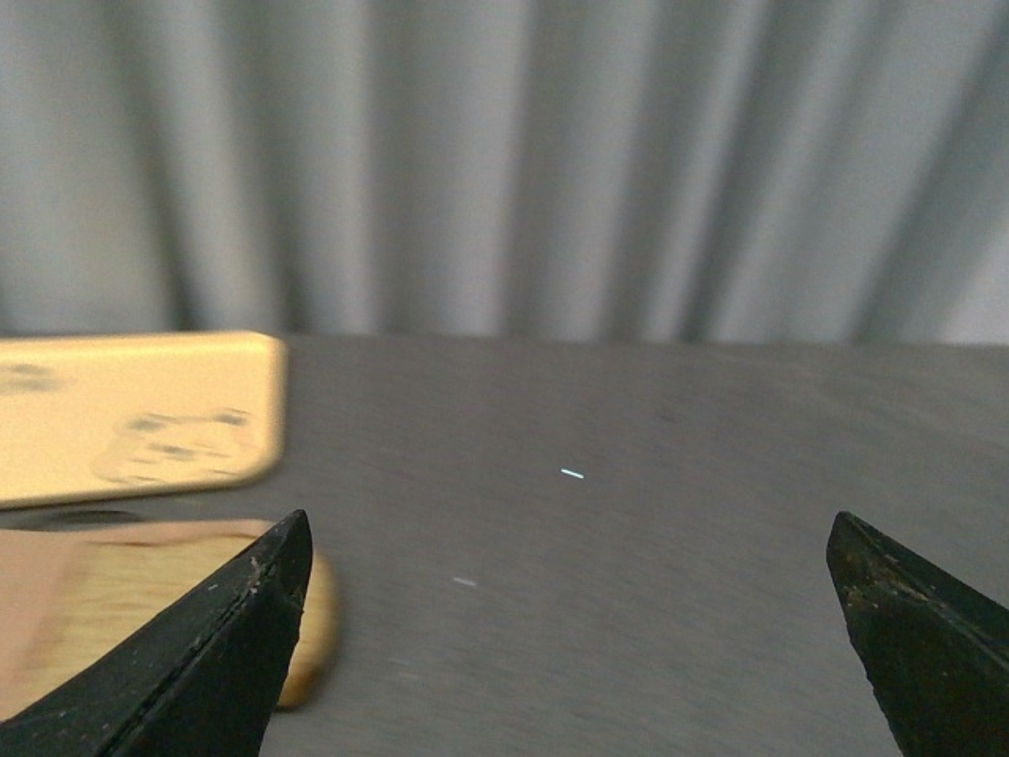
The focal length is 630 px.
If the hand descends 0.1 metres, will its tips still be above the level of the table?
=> yes
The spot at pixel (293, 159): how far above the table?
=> ~0.180 metres
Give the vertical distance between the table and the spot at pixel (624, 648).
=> ~0.000 metres
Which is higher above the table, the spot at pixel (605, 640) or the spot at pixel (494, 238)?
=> the spot at pixel (494, 238)
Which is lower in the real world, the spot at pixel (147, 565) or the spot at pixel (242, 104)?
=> the spot at pixel (147, 565)
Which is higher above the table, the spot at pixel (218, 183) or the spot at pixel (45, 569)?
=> the spot at pixel (218, 183)
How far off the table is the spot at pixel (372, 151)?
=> ~0.198 metres
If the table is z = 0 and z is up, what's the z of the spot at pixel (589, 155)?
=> ~0.205 metres
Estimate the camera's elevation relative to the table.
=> ~0.332 metres
